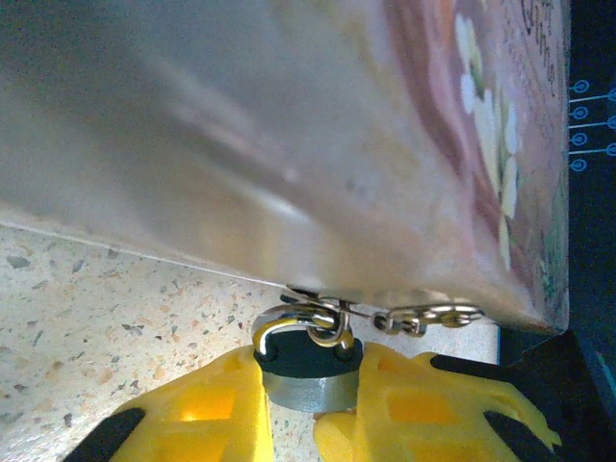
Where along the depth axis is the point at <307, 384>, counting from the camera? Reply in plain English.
Depth: 8.0 cm.
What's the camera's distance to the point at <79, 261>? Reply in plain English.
It's about 9.5 cm away.
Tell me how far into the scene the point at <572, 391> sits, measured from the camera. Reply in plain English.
The depth is 12.8 cm.
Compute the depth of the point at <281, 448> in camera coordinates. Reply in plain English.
The camera is 16.3 cm from the point at <281, 448>.
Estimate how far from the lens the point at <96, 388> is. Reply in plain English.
About 10.0 cm from the camera.
